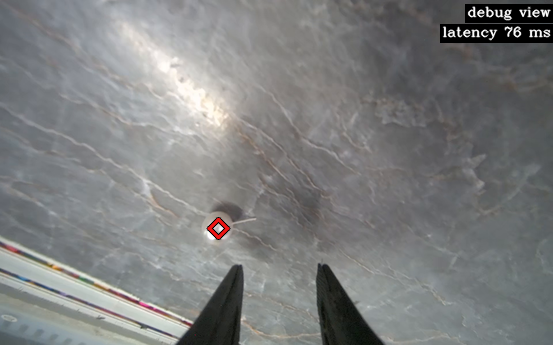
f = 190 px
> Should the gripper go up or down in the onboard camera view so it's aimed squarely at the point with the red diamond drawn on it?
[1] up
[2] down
1
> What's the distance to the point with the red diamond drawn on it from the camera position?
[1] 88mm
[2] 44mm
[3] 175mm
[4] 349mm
1
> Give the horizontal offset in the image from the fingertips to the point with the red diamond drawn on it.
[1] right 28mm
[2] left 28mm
2
